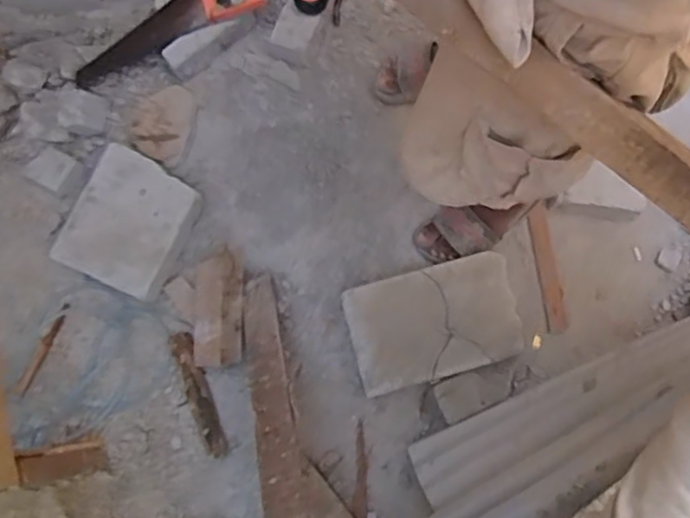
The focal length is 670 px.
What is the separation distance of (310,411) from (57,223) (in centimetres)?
63.3

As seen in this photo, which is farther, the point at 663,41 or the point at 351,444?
the point at 351,444

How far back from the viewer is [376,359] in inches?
47.29

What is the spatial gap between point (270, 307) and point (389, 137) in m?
0.44

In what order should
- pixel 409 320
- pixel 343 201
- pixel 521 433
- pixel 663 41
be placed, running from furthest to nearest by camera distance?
pixel 343 201 > pixel 409 320 > pixel 521 433 > pixel 663 41

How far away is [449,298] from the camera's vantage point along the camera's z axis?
1229mm

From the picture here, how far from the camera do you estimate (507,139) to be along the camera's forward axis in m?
0.66

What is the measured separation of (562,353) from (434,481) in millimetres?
382

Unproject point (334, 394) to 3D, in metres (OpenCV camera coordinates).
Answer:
(-0.017, 0.248, 1.245)

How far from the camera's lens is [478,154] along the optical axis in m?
0.71

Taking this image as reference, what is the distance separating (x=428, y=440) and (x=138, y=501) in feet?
1.74

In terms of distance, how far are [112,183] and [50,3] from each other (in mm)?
419

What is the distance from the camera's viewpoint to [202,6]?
1.36 metres

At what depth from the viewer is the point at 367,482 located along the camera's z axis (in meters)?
1.24

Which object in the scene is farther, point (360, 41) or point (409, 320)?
point (360, 41)

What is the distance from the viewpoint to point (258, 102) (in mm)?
1422

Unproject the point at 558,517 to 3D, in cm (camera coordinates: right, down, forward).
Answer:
(22.6, 27.2, 69.9)

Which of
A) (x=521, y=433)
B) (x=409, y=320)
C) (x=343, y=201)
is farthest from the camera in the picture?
(x=343, y=201)

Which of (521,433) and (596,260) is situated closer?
(521,433)

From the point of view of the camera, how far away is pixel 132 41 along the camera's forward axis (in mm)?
1409

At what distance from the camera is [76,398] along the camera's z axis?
4.263 feet

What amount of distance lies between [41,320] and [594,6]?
3.940 feet

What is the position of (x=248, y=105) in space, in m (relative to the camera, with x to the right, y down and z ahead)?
(-0.202, -0.324, 1.418)
